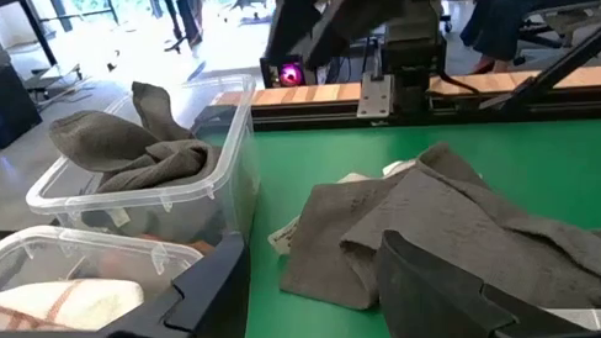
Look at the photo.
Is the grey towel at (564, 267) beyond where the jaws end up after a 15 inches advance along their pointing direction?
No.
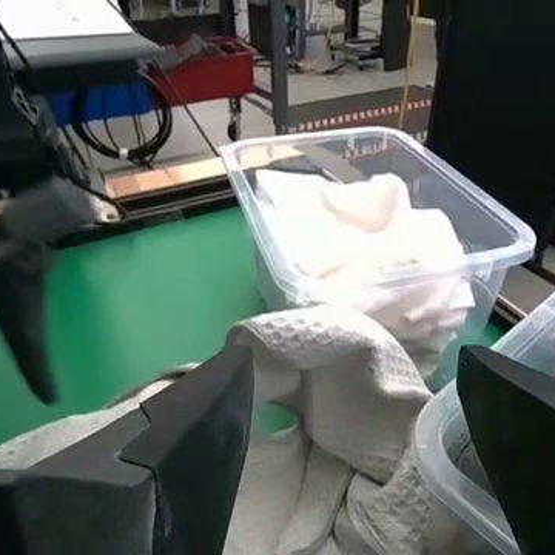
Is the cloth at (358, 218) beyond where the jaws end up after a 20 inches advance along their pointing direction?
No.
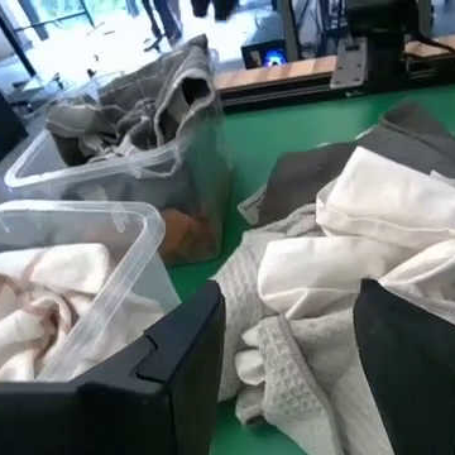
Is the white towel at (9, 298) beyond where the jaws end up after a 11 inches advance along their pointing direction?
No.
